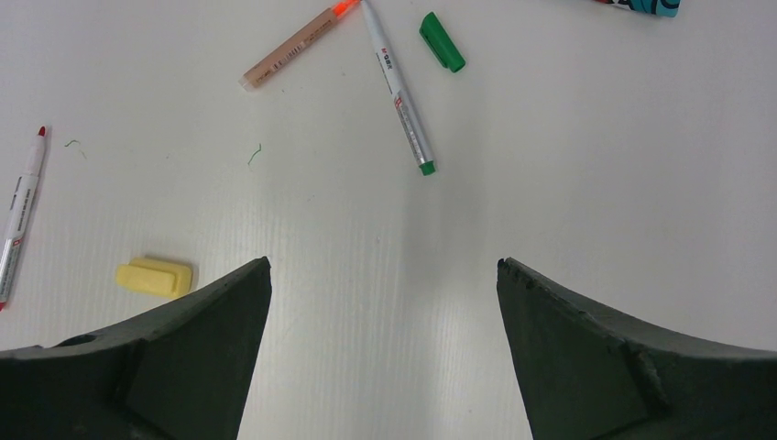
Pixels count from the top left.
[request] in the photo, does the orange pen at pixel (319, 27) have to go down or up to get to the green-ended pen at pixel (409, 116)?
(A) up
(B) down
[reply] B
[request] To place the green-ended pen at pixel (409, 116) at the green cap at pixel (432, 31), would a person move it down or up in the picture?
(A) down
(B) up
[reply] B
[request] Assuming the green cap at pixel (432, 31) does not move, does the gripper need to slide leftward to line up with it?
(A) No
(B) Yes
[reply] A
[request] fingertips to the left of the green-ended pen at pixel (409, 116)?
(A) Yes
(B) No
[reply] A
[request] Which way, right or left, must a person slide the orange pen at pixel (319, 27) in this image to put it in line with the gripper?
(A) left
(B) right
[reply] B
